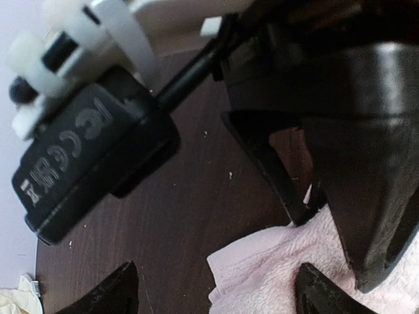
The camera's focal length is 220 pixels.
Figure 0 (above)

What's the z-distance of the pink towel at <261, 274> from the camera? ~10 centimetres
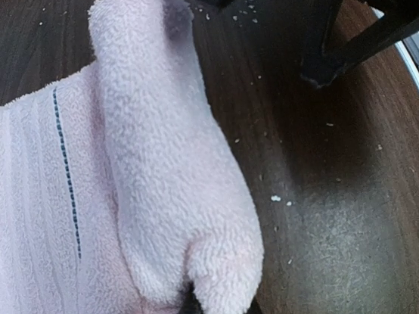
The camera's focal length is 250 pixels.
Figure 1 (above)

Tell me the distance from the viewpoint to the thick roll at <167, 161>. ~8 centimetres
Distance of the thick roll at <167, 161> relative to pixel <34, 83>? ~14 centimetres
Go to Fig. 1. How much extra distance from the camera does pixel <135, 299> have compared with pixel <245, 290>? ~2 centimetres
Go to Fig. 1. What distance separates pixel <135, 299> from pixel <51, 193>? ~7 centimetres
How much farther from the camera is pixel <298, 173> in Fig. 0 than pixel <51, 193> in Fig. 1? 3 centimetres
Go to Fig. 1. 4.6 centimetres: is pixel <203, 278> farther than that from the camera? Yes
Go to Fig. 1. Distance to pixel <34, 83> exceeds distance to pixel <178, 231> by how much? ~7 centimetres
